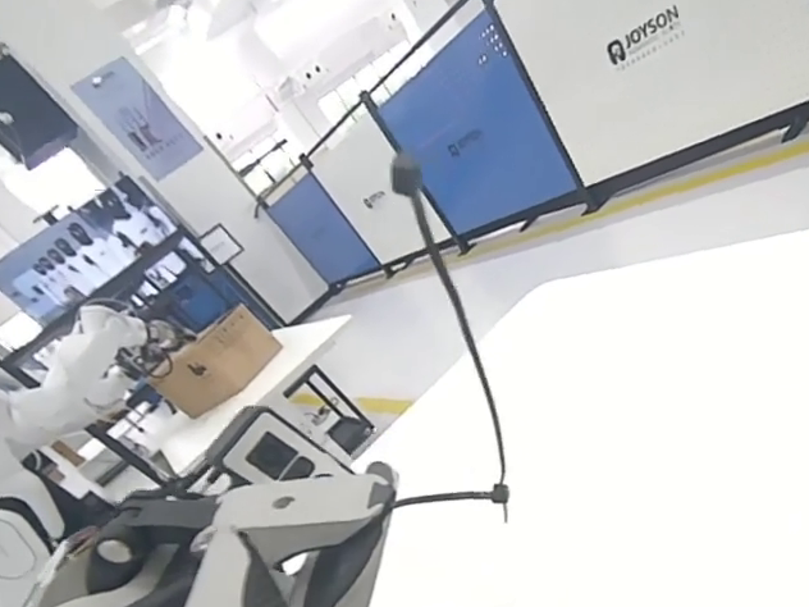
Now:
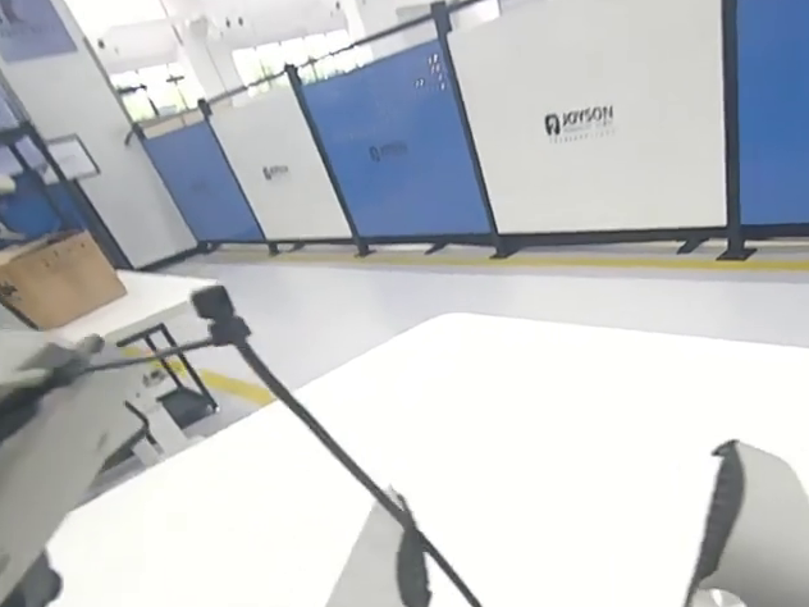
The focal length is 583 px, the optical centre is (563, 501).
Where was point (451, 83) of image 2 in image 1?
[509, 49]
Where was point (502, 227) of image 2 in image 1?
[587, 179]
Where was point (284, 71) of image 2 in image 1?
[361, 99]
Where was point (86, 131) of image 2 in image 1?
[225, 217]
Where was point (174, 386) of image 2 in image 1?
[337, 417]
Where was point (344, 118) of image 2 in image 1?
[421, 125]
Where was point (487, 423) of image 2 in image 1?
[592, 380]
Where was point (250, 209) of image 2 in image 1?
[362, 241]
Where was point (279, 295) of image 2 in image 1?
[403, 311]
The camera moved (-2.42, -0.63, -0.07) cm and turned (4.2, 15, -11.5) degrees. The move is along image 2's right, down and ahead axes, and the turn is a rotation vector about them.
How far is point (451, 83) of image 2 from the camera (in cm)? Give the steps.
Same point in image 1: (509, 49)
Lens distortion: small
With the camera's turn undone = (509, 49) rotated by (-4.2, -15, 11.5) degrees = (445, 82)
Disparity in x = 445 − 451 = -6 px, too small to triangulate
Depth ≈ 253.4 cm
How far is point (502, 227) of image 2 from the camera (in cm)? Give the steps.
Same point in image 1: (587, 179)
Lens distortion: small
With the camera's turn undone = (587, 179) rotated by (-4.2, -15, 11.5) degrees = (494, 226)
Disparity in x = 494 − 502 = -8 px, too small to triangulate
Depth ≈ 285.5 cm
